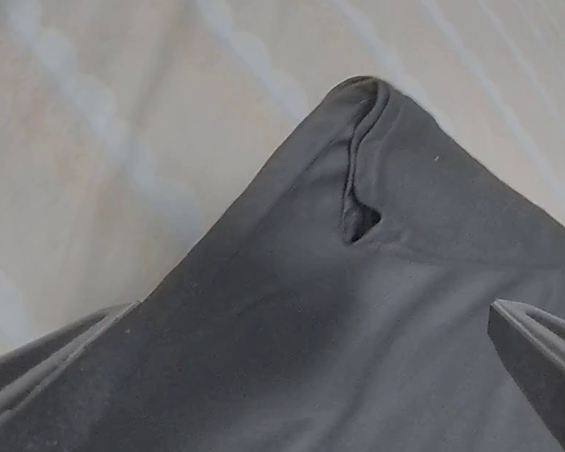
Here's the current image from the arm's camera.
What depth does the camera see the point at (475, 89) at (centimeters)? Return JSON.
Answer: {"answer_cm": 25}
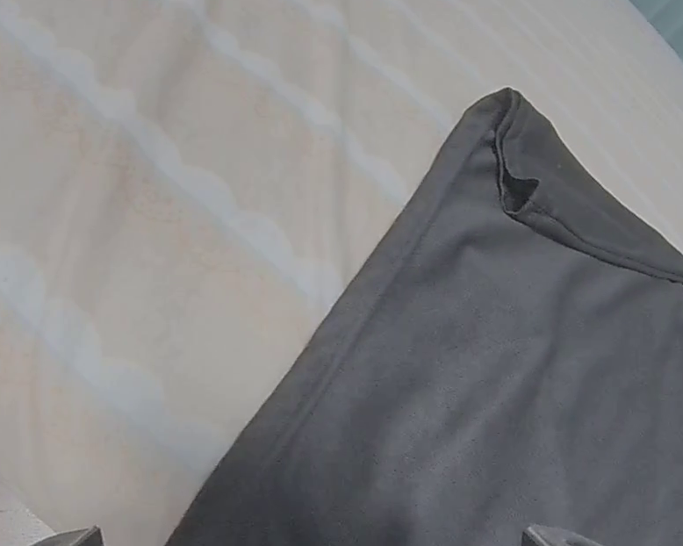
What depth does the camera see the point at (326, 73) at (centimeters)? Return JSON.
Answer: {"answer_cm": 24}
